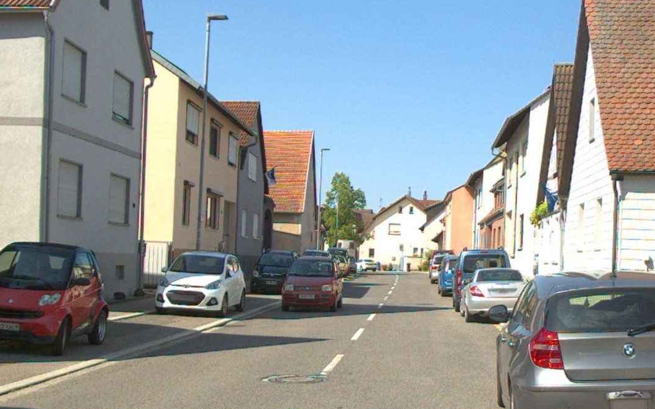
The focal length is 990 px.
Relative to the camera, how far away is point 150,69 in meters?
31.7

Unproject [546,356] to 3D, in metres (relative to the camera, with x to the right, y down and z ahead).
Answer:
(1.65, 1.09, 7.35)

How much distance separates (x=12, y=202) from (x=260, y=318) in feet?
20.7

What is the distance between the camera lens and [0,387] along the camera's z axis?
1159cm

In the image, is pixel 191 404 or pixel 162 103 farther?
pixel 162 103

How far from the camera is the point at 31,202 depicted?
2342 centimetres

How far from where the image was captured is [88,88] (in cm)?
2641

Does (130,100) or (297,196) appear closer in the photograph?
(130,100)

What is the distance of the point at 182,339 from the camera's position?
19.0 meters

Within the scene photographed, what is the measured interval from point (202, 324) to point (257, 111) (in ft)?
105

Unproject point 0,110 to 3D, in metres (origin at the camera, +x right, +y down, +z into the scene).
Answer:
(-7.42, -2.03, 23.78)

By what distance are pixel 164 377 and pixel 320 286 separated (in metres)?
15.8

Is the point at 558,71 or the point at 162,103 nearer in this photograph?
the point at 558,71

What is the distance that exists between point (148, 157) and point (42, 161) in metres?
12.8

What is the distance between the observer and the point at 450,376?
12965mm

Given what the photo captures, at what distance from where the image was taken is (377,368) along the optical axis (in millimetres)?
14077

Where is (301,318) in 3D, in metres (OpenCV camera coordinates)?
(-0.67, 2.75, 25.26)

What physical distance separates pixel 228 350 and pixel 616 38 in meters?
12.2

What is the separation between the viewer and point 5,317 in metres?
14.8

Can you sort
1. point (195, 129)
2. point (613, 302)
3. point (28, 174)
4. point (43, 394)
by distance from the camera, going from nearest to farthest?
point (613, 302)
point (43, 394)
point (28, 174)
point (195, 129)

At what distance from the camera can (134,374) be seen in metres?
13.2

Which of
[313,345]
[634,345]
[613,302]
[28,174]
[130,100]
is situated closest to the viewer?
[634,345]

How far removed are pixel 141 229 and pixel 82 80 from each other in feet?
35.7
